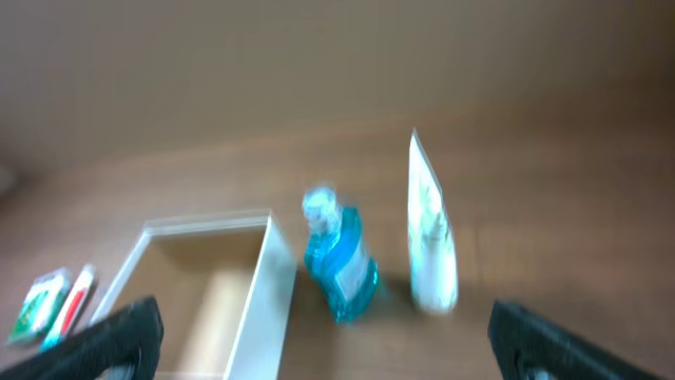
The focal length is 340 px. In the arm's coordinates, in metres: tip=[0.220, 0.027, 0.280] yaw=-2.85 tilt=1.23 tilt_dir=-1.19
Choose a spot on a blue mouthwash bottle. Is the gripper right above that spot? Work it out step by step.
Blue mouthwash bottle: pixel (341, 264)
Spot straight below the gripper: below the image
Gap right in the image ≈ -0.041 m
Gap up in the image ≈ 0.143 m
Image right, in the arm's axes = (cos(yaw), sin(yaw)) = (cos(-2.85), sin(-2.85)) = (-0.958, -0.287)
Image up, in the arm's axes = (-sin(yaw), cos(yaw)) = (0.287, -0.958)
Move = gap right * image right + gap up * image up = -0.041 * (-0.958, -0.287) + 0.143 * (0.287, -0.958) = (0.080, -0.125) m
Target = tip + move = (0.220, 0.027) + (0.080, -0.125) = (0.300, -0.098) m
Distance to move = sqrt(0.080^2 + (-0.125)^2) = 0.148 m
Lined up (within 0.02 m)? 0.148 >= 0.02, so no
